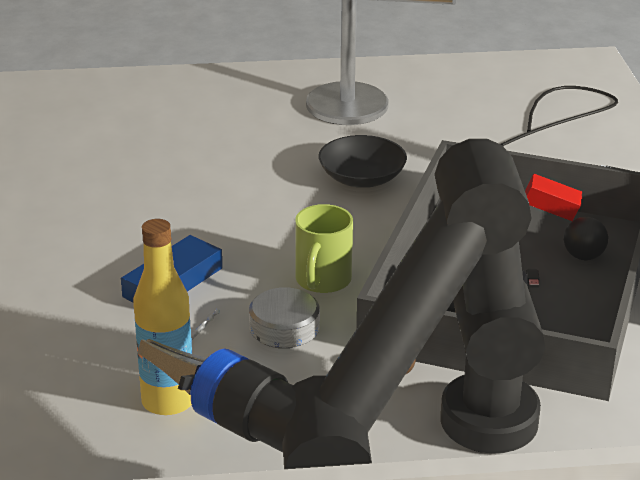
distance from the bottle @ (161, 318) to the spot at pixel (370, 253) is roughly 0.4 m
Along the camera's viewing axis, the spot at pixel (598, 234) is 1.8 m out.
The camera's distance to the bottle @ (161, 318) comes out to 1.5 m.
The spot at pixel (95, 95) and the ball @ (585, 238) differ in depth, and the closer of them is the ball @ (585, 238).
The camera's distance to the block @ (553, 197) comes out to 1.8 m.
